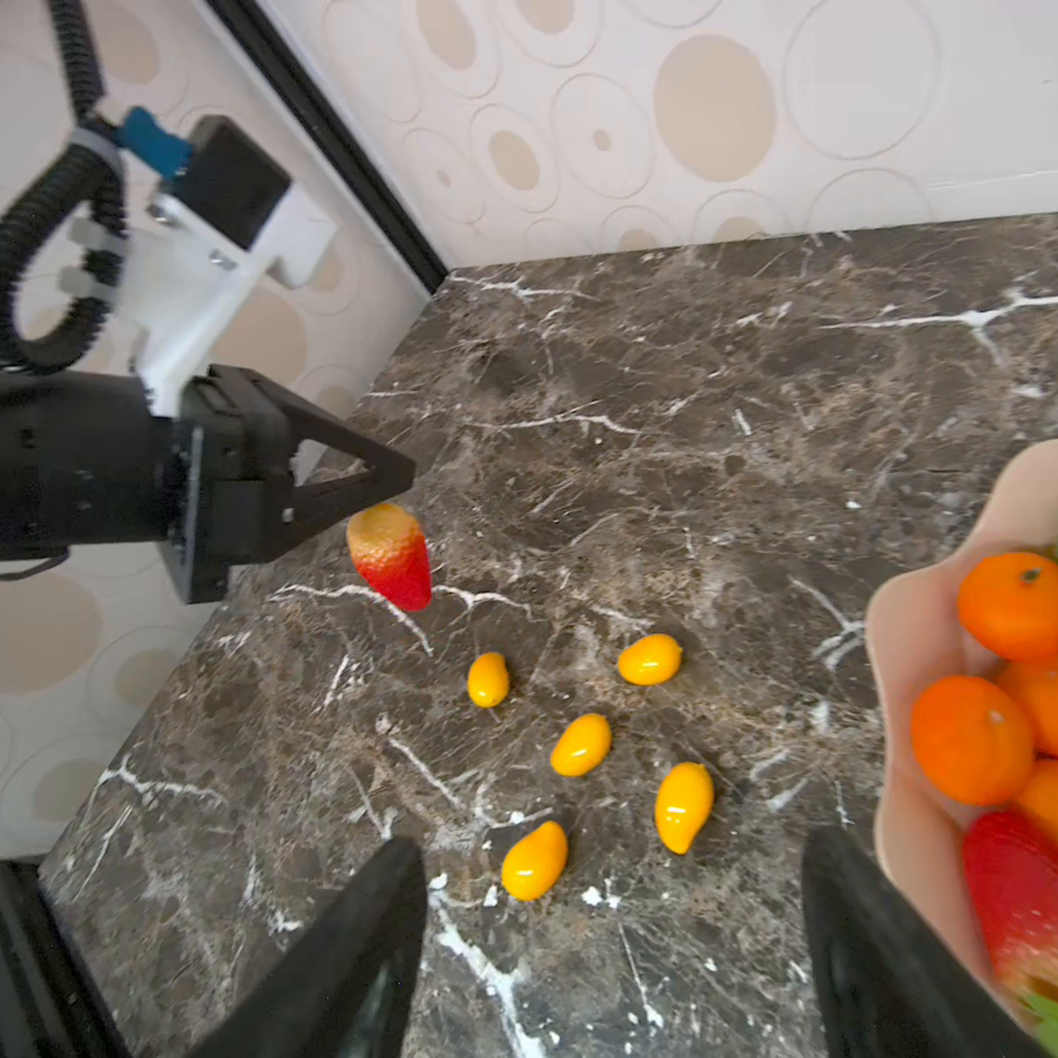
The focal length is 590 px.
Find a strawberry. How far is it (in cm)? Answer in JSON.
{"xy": [392, 554], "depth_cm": 29.3}
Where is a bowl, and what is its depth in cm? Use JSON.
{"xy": [905, 631], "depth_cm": 25.5}
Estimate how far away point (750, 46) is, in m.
0.431
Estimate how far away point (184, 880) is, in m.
0.438
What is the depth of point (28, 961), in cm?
45.8
